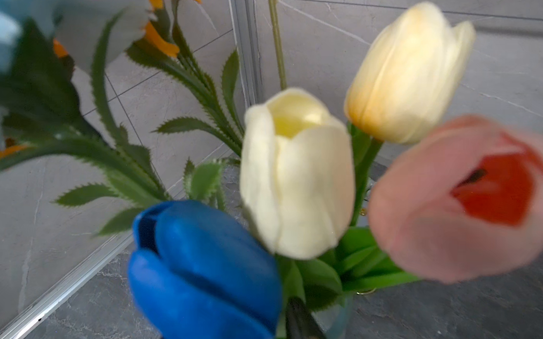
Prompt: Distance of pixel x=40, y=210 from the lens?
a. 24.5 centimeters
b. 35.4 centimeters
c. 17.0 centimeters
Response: b. 35.4 centimeters

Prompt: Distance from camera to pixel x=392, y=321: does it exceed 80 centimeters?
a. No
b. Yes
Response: a. No

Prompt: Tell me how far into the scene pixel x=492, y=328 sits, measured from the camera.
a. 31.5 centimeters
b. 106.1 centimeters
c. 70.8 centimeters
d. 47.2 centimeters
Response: a. 31.5 centimeters

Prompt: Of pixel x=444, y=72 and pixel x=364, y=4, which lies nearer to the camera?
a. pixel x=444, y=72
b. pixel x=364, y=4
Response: a. pixel x=444, y=72

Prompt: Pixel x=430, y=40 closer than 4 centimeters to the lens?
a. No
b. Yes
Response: a. No

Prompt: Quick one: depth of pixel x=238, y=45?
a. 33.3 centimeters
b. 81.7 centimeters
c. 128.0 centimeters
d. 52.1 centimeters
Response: d. 52.1 centimeters

